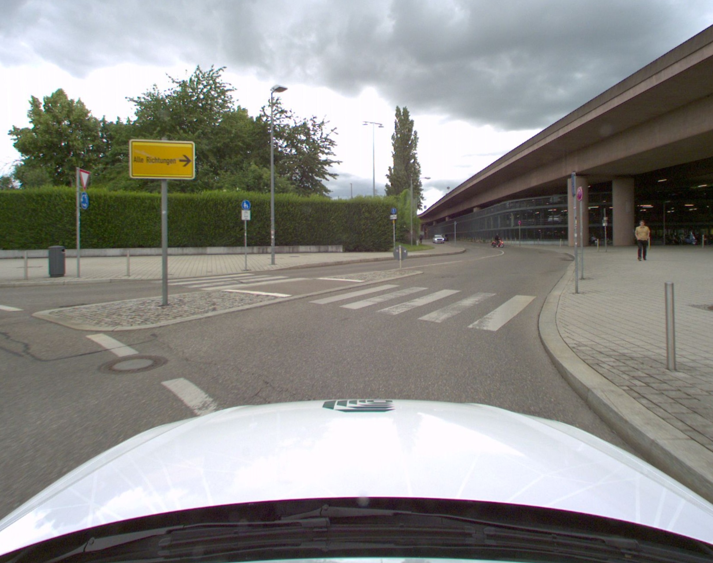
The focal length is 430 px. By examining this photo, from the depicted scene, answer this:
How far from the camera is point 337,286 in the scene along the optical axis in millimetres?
12416

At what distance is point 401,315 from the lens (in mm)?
8218

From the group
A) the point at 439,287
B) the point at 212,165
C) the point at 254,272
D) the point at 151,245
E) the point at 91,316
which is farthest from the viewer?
the point at 212,165

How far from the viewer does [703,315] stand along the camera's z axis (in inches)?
293

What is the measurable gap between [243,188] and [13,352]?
84.5 feet

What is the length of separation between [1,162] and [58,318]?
37.3 m

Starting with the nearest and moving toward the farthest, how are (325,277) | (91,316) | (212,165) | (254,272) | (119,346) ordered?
(119,346)
(91,316)
(325,277)
(254,272)
(212,165)

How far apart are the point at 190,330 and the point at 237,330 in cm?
75

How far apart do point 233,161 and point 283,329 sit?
27427 mm

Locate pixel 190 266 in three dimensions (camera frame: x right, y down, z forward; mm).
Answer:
(-7560, -725, 19329)

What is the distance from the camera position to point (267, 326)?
23.9 feet

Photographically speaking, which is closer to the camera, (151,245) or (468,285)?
(468,285)

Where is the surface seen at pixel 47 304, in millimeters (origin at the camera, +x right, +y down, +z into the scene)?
(-7193, 500, 9970)

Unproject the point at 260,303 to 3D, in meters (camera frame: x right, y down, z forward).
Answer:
(-2.13, 0.47, 9.49)

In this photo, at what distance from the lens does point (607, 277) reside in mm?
13763

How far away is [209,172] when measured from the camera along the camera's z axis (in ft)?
105

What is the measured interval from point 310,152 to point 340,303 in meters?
23.5

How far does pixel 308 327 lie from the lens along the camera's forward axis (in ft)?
23.5

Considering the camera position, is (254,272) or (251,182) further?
(251,182)

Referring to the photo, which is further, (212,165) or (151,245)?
(212,165)

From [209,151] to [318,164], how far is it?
9168mm

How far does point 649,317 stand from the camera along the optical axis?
7.45 metres

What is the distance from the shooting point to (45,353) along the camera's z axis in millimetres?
5604
